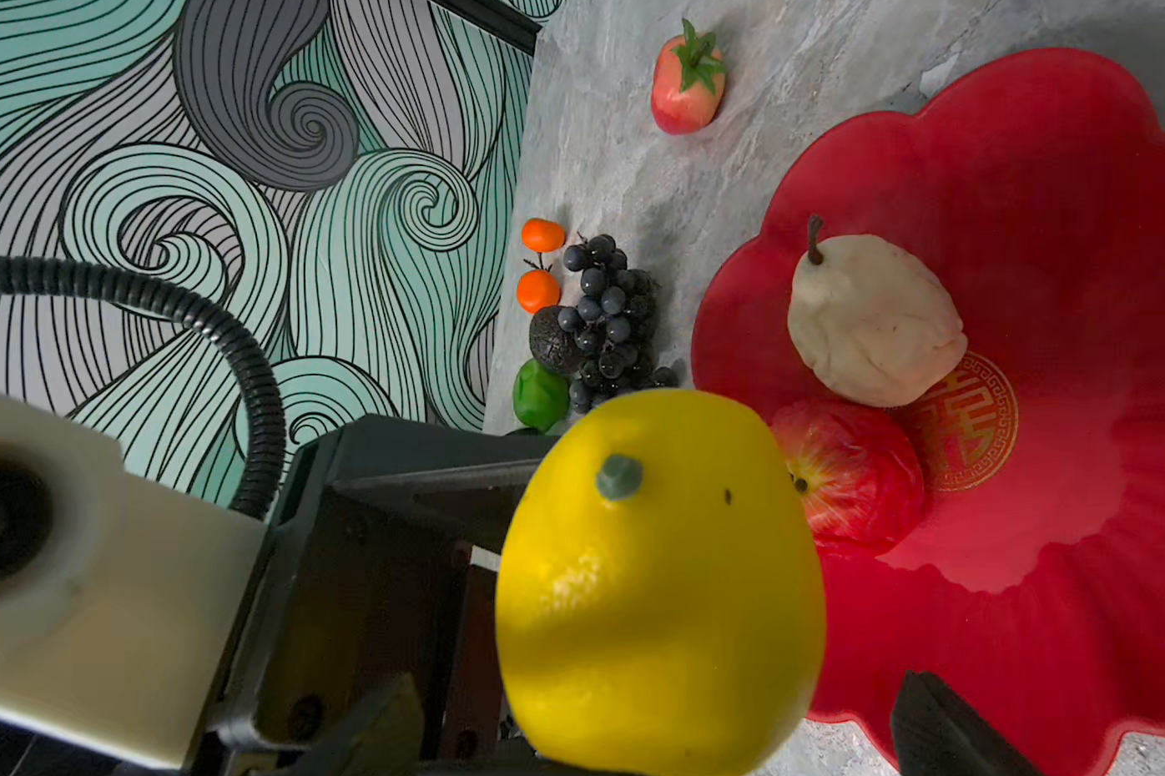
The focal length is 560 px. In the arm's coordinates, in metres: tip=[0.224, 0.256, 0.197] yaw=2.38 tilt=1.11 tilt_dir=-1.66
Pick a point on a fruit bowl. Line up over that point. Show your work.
Fruit bowl: pixel (1135, 575)
Spot straight below the gripper: (650, 705)
Offset right in the image ≈ 0.030 m
Offset up in the image ≈ 0.021 m
Image right, in the arm's axes = (cos(yaw), sin(yaw)) = (cos(2.38), sin(2.38)) = (-0.724, 0.690)
Image up, in the arm's axes = (-sin(yaw), cos(yaw)) = (-0.690, -0.724)
Move = offset right × image right + offset up × image up = 0.030 × (-0.724, 0.690) + 0.021 × (-0.690, -0.724) = (-0.036, 0.005) m
Target = tip + move = (0.224, 0.256) + (-0.036, 0.005) = (0.188, 0.261) m
Distance to move = √((-0.036)² + 0.005²) = 0.036 m
Lined up already (within 0.02 m)? 0.036 ≥ 0.02, so no
